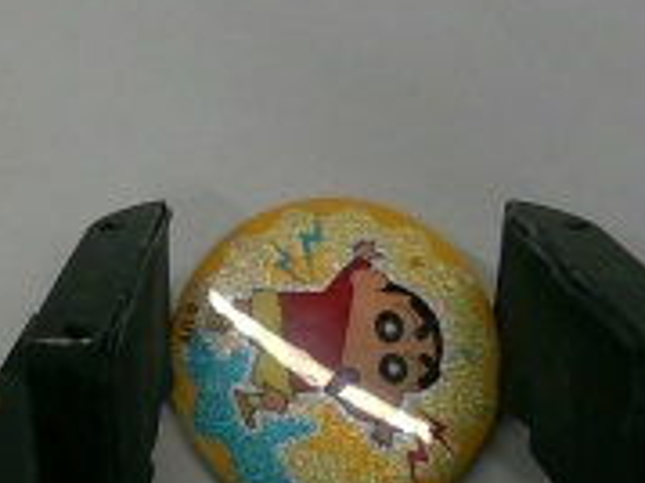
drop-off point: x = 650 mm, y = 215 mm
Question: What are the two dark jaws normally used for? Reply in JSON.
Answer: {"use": "gripping and holding objects"}

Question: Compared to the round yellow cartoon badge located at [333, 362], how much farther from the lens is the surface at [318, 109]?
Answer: It's 0.037 m deeper.

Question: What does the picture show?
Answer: A round, shiny badge with a cartoon character in a red top and yellow shorts lies on a pale surface between two dark gripper jaws.

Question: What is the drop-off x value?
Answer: 650 mm

